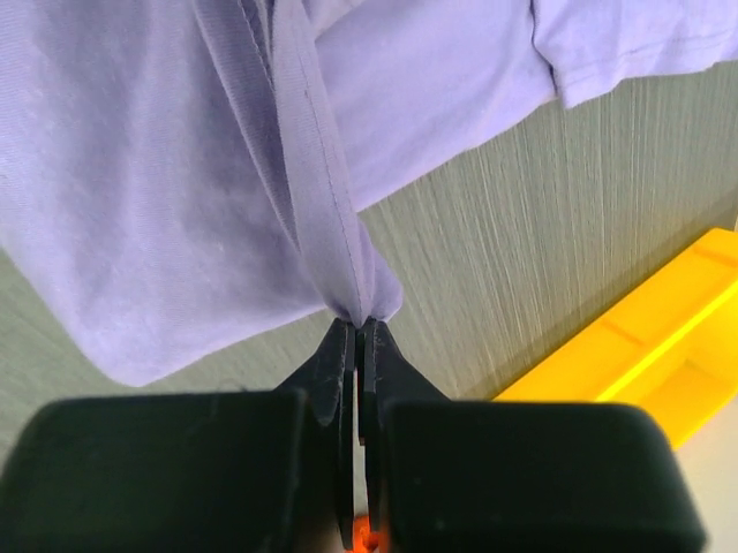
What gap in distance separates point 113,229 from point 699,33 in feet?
1.094

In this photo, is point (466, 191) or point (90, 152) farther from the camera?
point (466, 191)

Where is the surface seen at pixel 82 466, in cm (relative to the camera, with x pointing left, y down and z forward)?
(2.0, 1.3, 3.1)

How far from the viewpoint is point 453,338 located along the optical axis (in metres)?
0.316

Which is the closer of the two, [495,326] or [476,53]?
[476,53]

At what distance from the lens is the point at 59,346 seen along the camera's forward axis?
0.186 metres

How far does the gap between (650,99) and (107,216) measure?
0.337 metres

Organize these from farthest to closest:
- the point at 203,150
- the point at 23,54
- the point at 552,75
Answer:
1. the point at 552,75
2. the point at 203,150
3. the point at 23,54

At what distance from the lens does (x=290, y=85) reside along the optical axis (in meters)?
0.141

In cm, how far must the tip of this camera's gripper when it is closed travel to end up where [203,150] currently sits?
9.4

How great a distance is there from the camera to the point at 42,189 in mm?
150

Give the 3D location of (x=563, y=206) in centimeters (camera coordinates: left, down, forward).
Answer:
(-13.3, -4.8, 31.1)

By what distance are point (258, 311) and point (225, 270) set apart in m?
0.025

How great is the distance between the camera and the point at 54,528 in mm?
29

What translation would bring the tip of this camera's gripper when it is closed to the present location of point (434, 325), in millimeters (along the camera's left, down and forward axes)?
(-45, 15, 150)

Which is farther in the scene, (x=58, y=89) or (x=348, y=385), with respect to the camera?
(x=58, y=89)

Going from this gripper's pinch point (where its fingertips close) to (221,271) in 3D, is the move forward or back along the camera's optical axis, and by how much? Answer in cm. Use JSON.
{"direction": "forward", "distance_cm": 4.4}

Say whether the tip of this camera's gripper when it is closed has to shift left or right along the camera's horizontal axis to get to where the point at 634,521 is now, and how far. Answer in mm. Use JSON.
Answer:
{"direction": "right", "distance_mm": 20}

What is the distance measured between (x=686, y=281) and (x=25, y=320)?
1.544 ft

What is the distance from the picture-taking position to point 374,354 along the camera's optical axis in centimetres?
10.8

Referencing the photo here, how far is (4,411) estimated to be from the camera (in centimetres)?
18.7

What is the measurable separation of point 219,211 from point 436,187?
119 mm

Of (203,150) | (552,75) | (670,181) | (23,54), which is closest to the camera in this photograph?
(23,54)

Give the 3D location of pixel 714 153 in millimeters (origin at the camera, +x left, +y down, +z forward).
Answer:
(-294, -105, 382)

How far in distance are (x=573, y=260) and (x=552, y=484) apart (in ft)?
1.148

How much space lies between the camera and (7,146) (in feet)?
0.465

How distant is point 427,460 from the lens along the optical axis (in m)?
0.031
